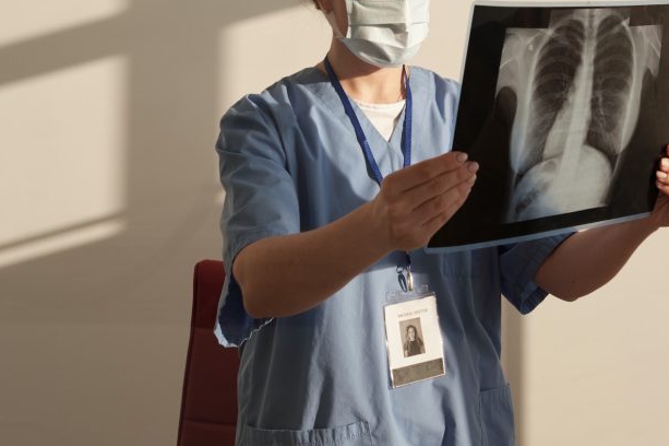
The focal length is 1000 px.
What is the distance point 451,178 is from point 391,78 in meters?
0.35

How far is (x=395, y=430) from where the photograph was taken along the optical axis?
1.24 m

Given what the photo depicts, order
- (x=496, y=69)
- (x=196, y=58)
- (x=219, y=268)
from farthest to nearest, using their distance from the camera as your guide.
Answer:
(x=196, y=58) → (x=219, y=268) → (x=496, y=69)

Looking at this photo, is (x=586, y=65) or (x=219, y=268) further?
(x=219, y=268)

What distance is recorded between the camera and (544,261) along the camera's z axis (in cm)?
132

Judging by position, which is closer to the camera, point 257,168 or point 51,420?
point 257,168

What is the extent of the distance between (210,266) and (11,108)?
589 mm

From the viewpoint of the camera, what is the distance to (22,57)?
200 centimetres

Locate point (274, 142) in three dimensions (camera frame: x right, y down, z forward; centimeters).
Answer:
(-7, -10, 124)

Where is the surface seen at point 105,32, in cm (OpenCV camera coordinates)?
(-47, -39, 202)

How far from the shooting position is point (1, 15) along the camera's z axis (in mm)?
1990

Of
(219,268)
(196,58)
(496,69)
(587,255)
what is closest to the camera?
(496,69)

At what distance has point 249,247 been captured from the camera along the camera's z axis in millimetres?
1123

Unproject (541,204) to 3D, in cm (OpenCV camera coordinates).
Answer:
(26, -2, 126)

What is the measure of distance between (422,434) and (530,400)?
1.07 m

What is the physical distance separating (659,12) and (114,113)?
116 centimetres

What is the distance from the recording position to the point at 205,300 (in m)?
1.73

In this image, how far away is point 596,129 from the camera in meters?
1.28

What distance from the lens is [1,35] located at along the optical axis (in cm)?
200

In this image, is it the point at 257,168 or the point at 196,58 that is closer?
the point at 257,168

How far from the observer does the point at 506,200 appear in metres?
1.22

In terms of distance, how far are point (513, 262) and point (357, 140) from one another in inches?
10.5

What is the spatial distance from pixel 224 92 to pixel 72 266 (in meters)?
0.48
